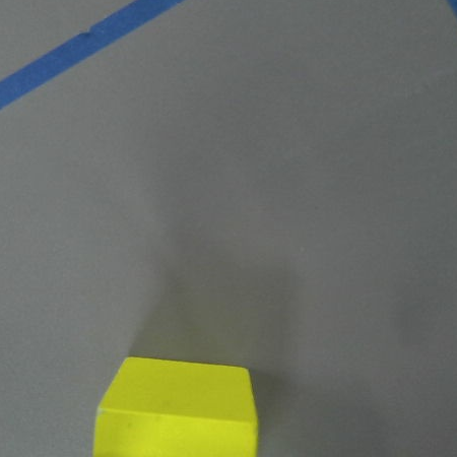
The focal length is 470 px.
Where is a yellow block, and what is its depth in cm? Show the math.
Location: (165, 408)
Opposite edges: (100, 407), (254, 407)
Size in pixels = 254 − 100 = 154 px
Actual size ≈ 4.9 cm
Depth = focal length × actual size ÷ size in pixels = 470 × 4.9 ÷ 154 = 15.0 cm
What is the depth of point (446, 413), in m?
0.18
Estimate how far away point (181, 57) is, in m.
0.19
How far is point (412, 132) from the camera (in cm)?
18.1
